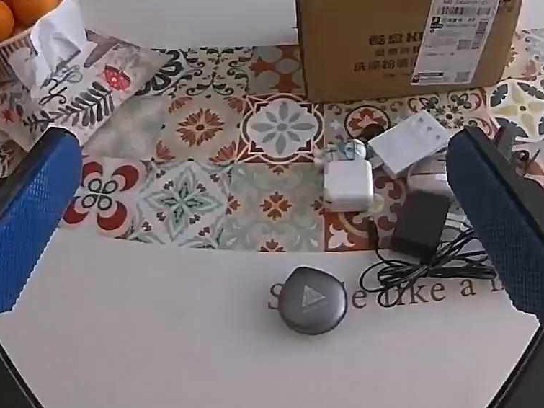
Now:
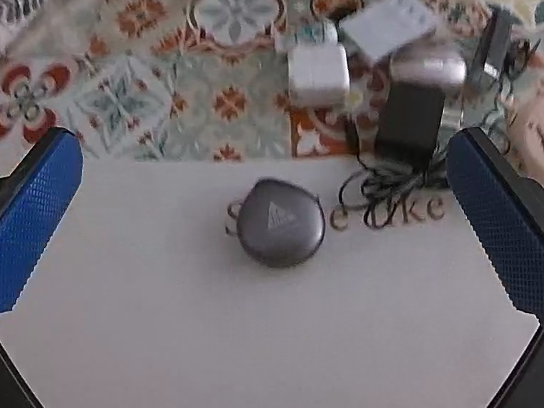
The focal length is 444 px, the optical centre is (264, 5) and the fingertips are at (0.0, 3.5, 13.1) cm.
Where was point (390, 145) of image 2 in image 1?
[403, 243]
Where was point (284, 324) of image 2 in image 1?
[310, 378]
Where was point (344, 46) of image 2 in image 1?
[370, 161]
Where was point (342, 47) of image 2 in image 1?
[369, 163]
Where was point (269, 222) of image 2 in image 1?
[303, 300]
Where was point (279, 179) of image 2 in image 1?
[313, 267]
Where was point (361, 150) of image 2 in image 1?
[380, 246]
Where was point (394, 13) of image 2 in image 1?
[415, 131]
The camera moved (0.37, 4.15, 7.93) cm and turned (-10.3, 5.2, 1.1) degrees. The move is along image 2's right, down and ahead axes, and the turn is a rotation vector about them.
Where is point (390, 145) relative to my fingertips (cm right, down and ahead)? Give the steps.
Same point in image 1: (403, 243)
Lens distortion: too large to triangulate
Depth ≈ 27.7 cm
Right of the camera ≈ 8.4 cm
Down from the camera ≈ 9.3 cm
From the fingertips = (right, down, depth) - fingertips = (8.4, 9.3, 27.7) - (0.0, 3.5, 13.1) = (8.4, 5.8, 14.6) cm
Between the fingers? no
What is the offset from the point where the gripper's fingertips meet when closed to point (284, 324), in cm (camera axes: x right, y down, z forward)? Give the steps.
Same point in image 1: (310, 378)
Lens distortion: too large to triangulate
Depth ≈ 21.9 cm
Right of the camera ≈ 1.3 cm
Down from the camera ≈ 19.4 cm
From the fingertips = (right, down, depth) - fingertips = (1.3, 19.4, 21.9) - (0.0, 3.5, 13.1) = (1.3, 15.9, 8.8) cm
Between the fingers? no
